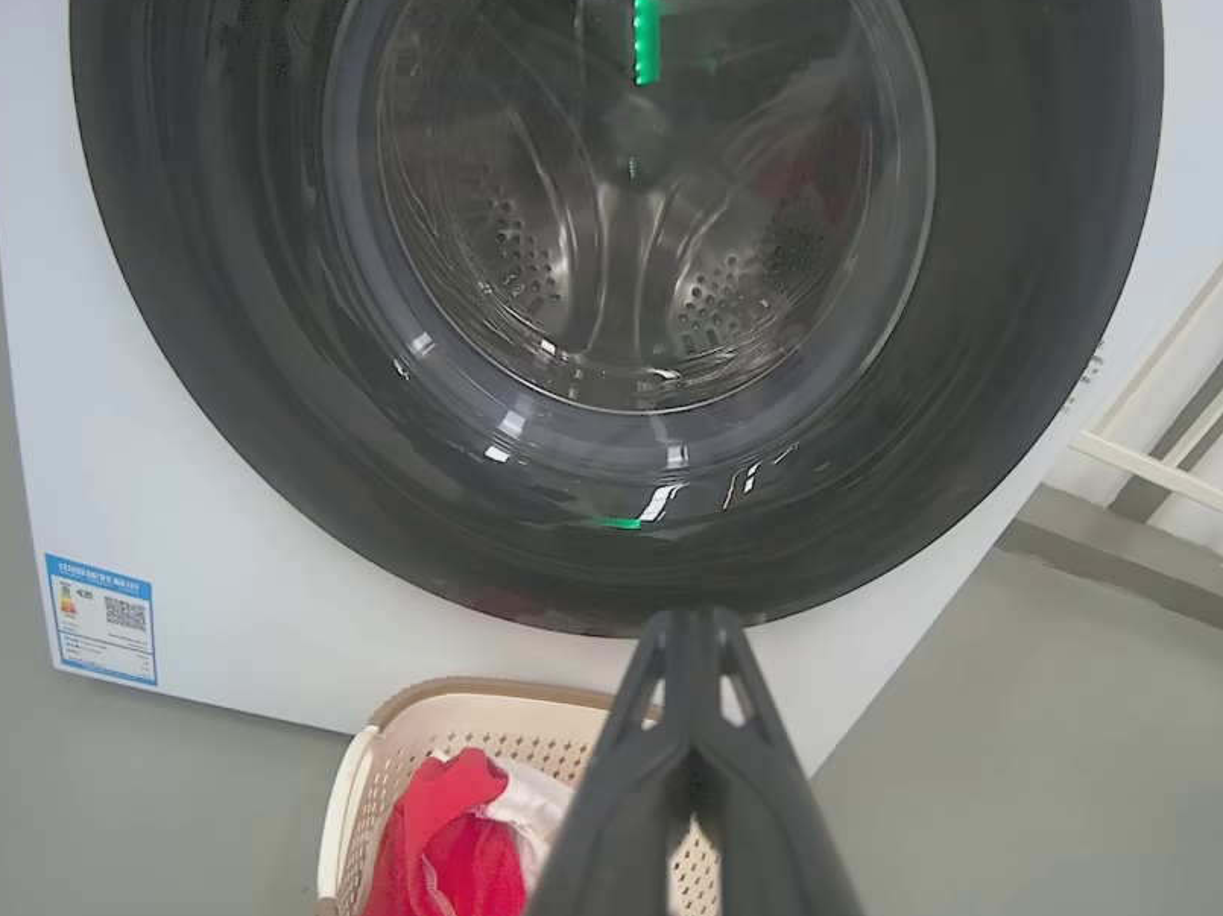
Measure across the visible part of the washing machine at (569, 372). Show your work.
Physical size ~ 65.2 cm
Opposite edges: (12, 372), (1125, 372)
Apparent size = 1125 - 12 = 1113 px
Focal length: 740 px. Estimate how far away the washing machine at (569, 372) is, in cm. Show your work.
Distance = focal length * physical size / apparent size = 740 * 65.2 / 1113 = 43.3 cm
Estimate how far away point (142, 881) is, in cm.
45.9
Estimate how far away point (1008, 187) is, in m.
0.346
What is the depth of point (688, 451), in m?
0.477
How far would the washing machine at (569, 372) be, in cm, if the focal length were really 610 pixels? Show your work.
Distance = focal length * physical size / apparent size = 610 * 65.2 / 1113 = 35.7 cm
